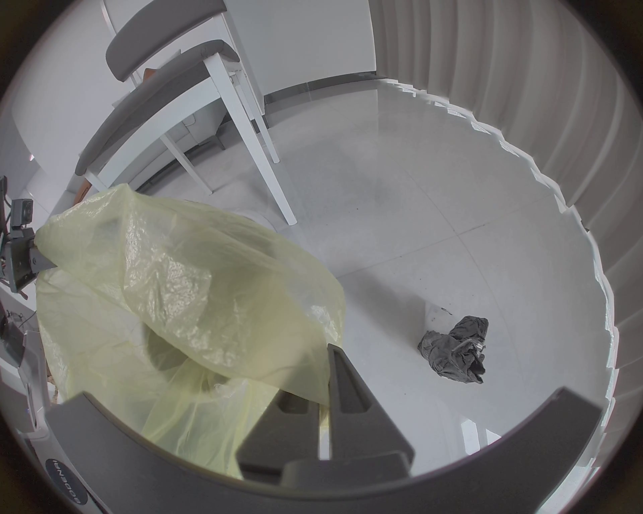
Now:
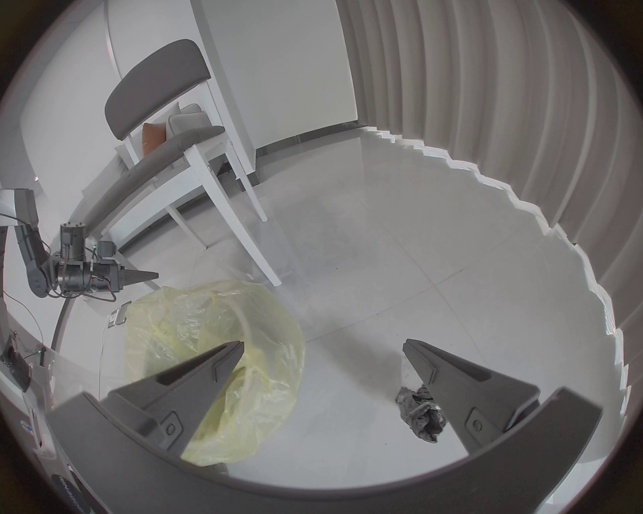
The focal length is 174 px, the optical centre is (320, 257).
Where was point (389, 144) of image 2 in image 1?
[411, 97]
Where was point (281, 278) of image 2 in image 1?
[297, 217]
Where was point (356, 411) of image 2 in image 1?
[376, 357]
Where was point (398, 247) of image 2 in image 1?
[422, 194]
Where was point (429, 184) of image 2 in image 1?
[453, 140]
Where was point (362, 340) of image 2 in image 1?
[384, 281]
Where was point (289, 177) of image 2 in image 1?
[302, 122]
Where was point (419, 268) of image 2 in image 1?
[443, 216]
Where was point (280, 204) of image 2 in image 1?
[293, 146]
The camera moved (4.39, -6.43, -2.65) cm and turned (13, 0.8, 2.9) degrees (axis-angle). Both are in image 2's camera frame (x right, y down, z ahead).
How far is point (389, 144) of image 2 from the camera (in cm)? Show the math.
Same point in image 1: (411, 97)
Lens distortion: too large to triangulate
Depth: about 116.0 cm
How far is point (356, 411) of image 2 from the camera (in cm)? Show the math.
Same point in image 1: (376, 357)
Lens distortion: too large to triangulate
Depth: about 27.9 cm
